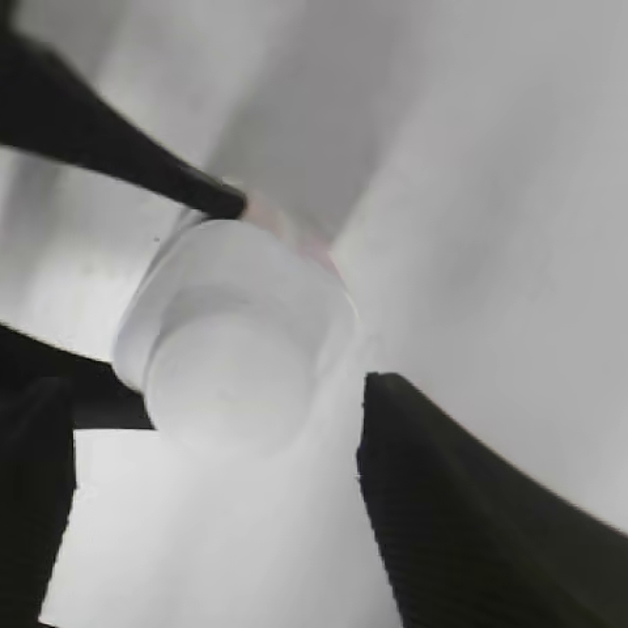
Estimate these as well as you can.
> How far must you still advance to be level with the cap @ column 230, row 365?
23 millimetres
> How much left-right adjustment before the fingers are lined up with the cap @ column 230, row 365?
right: 3 millimetres
